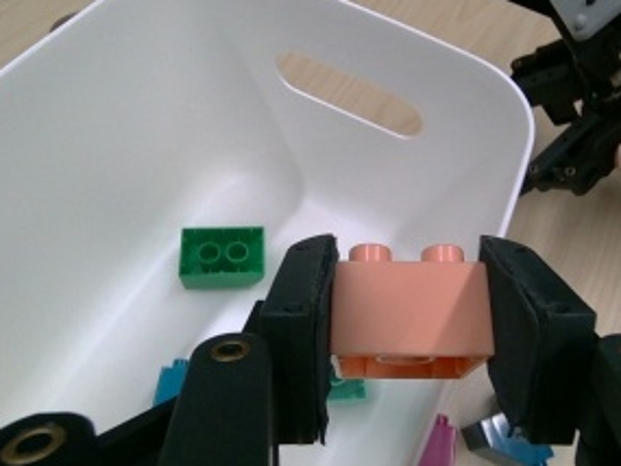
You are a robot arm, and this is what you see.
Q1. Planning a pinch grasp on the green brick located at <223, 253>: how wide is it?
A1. Around 1.8 inches

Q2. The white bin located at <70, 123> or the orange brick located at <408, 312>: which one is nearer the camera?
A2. The orange brick

